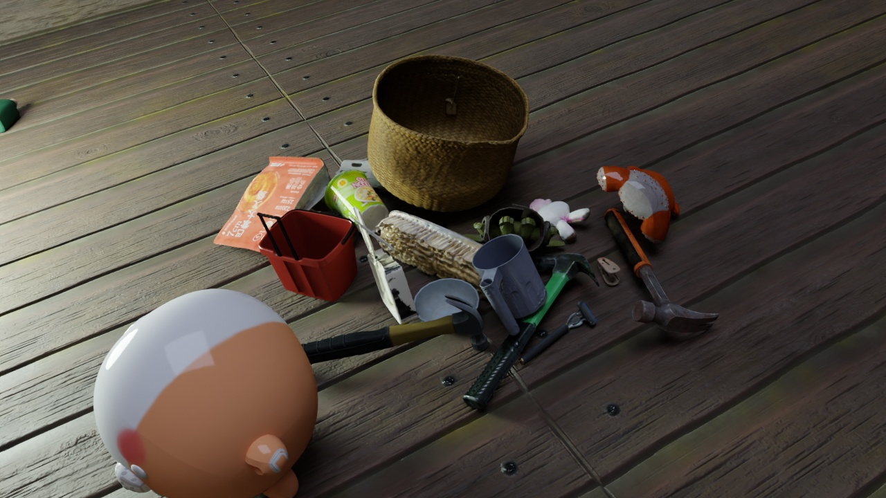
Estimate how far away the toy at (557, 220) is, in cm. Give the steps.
Edge pixels: (529, 205), (575, 235)
Actual size ≈ 10.2 cm
Apparent size = √((575 - 529)² + (235 - 205)²) = 55 px
Focal length ≈ 640 px
Depth = focal length × actual size / apparent size = 640 × 10.2 / 55 = 118.7 cm
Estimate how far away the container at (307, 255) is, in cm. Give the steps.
Edge pixels: (259, 251), (355, 251)
Actual size ≈ 16.2 cm
Apparent size = 355 - 259 = 96 px
Depth = focal length × actual size / apparent size = 640 × 16.2 / 96 = 108.0 cm
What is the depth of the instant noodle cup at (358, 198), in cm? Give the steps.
Edge pixels: (332, 178), (381, 221)
Actual size ≈ 12.7 cm
Apparent size = √((381 - 332)² + (221 - 178)²) = 65 px
Depth = focal length × actual size / apparent size = 640 × 12.7 / 65 = 125.0 cm
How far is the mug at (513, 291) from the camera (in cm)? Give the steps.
Edge pixels: (478, 250), (519, 332)
Actual size ≈ 13.9 cm
Apparent size = √((519 - 478)² + (332 - 250)²) = 92 px
Depth = focal length × actual size / apparent size = 640 × 13.9 / 92 = 96.7 cm
